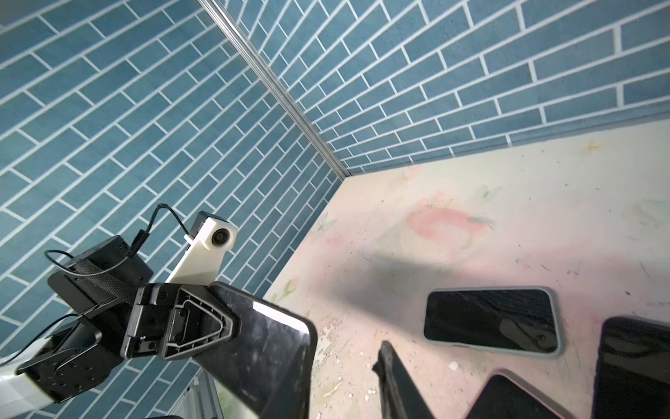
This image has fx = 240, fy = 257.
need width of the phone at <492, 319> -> Best guess: 7 cm.
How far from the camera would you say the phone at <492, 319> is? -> 29 cm.
